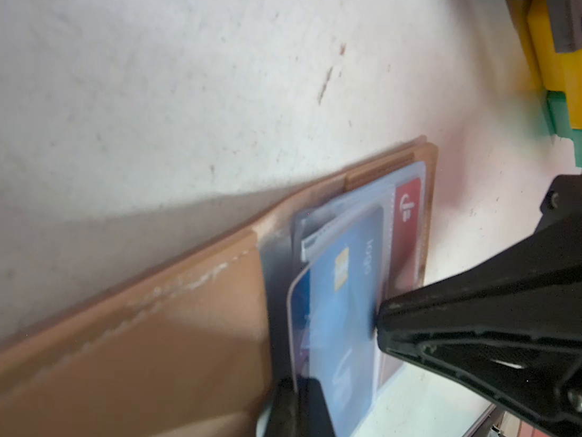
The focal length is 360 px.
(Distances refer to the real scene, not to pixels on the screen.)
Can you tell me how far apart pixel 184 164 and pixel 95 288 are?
0.027 metres

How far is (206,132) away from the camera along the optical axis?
0.071 meters

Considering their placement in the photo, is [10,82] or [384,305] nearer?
[10,82]

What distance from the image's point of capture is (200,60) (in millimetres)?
66

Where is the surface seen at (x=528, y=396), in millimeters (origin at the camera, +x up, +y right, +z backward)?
(-59, 85, -130)

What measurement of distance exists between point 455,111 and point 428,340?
9.7 centimetres

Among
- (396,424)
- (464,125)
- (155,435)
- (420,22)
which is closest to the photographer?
(155,435)

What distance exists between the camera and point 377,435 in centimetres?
19.7

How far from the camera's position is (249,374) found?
86mm

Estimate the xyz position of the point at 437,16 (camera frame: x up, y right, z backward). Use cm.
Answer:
(6.8, 5.3, -12.4)

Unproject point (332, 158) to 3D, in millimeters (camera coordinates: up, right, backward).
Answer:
(17, 12, -103)

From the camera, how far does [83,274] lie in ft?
0.210

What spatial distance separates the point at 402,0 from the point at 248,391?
11.2 centimetres

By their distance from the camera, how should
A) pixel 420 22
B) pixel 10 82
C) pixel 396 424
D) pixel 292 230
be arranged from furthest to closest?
pixel 396 424, pixel 420 22, pixel 292 230, pixel 10 82

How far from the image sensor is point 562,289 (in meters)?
0.110

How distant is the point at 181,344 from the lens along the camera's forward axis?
0.072 metres

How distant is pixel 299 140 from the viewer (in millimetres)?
91

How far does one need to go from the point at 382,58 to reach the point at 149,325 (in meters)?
0.092

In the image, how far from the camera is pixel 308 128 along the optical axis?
92 millimetres

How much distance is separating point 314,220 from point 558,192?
0.362ft

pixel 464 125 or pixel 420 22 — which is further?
pixel 464 125

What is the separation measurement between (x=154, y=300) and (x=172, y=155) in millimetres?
26

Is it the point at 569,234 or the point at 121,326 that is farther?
the point at 569,234
